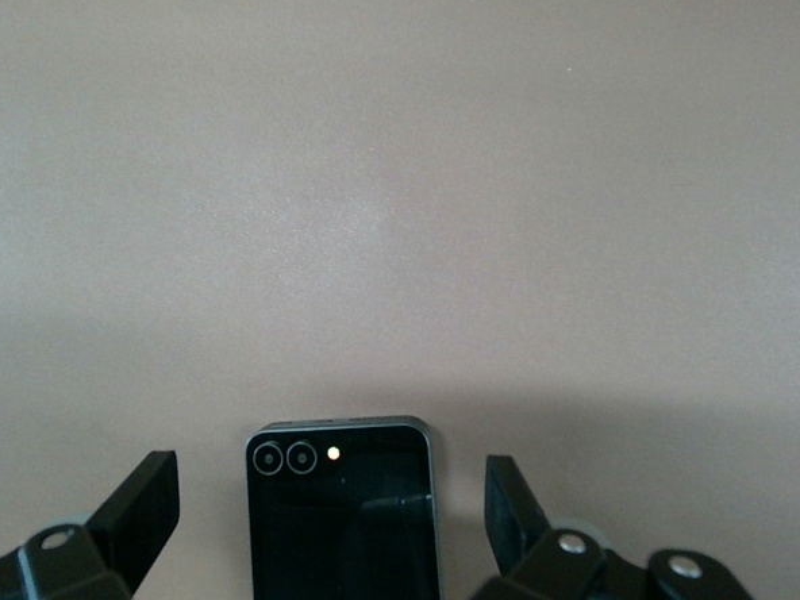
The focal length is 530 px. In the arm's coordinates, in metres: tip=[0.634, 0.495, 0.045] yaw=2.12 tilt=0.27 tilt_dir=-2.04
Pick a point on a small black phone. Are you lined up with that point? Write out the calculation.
Small black phone: pixel (342, 504)
Where the gripper would land: (355, 443)
Gap right in the picture ≈ -0.006 m
Gap up in the picture ≈ -0.022 m
Picture right, in the arm's axes = (cos(yaw), sin(yaw)) = (cos(2.12), sin(2.12)) = (-0.522, 0.853)
Picture up, in the arm's axes = (-sin(yaw), cos(yaw)) = (-0.853, -0.522)
Move = gap right × picture right + gap up × picture up = -0.006 × (-0.522, 0.853) + (-0.022) × (-0.853, -0.522) = (0.022, 0.006) m
New position = tip + move = (0.634, 0.495) + (0.022, 0.006) = (0.656, 0.501) m
Length of the move = √(0.022² + 0.006²) = 0.023 m
Lined up (within 0.02 m)? 0.023 ≥ 0.02, so no
